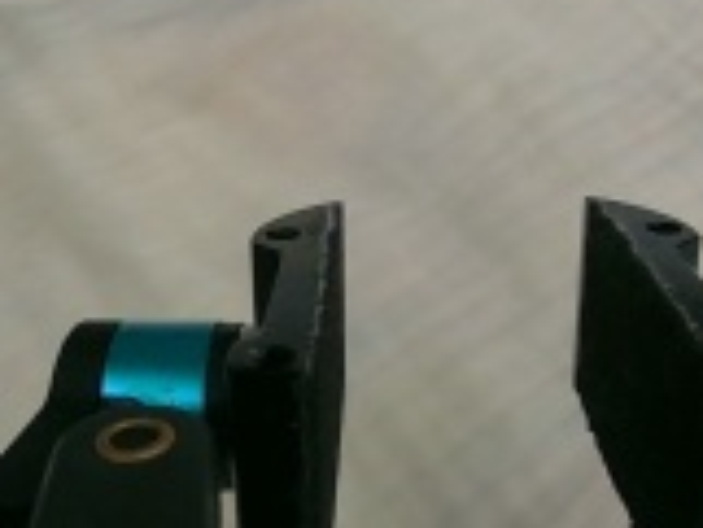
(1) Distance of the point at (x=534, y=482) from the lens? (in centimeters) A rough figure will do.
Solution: 16 centimeters.
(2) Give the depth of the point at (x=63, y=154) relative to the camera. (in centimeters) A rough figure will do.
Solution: 21 centimeters.
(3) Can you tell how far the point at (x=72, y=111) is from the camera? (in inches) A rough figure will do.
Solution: 9 inches.
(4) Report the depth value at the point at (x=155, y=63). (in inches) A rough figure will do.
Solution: 9 inches.
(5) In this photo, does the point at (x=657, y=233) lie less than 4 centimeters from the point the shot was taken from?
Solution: No.
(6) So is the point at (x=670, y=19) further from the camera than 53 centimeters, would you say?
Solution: No.
